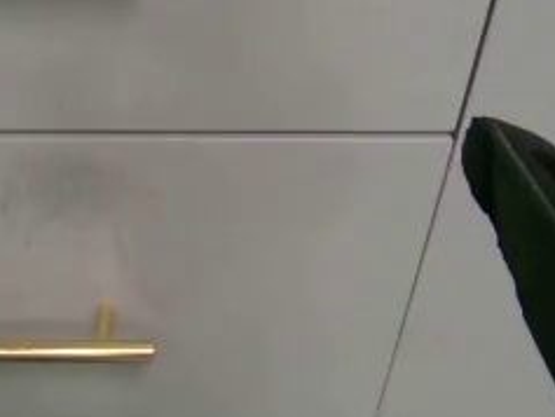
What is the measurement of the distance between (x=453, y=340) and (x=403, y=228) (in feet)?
0.314

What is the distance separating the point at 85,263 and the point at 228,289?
83 mm

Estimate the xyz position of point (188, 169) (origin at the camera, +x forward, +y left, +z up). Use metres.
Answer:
(0.378, 0.045, 0.019)

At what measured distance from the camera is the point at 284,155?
38.0 cm

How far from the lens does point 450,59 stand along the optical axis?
365 mm

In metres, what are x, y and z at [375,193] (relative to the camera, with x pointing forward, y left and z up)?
(0.407, -0.047, 0.008)

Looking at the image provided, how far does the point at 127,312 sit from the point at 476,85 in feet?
0.726

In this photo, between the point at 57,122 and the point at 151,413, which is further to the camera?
the point at 151,413

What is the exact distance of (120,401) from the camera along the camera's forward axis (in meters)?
0.502

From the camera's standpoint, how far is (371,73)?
0.360 meters

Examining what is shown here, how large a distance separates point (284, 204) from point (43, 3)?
164mm

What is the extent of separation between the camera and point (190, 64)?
338mm

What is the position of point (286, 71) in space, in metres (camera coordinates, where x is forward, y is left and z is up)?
(0.350, -0.003, 0.062)

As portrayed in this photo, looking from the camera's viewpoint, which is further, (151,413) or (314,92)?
(151,413)

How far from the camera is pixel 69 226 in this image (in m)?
0.390

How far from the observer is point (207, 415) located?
527 millimetres

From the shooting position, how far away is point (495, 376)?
0.512m

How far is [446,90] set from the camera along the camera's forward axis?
0.376 meters

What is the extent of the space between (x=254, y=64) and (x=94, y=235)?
0.420ft

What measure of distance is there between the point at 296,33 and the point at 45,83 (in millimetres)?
113
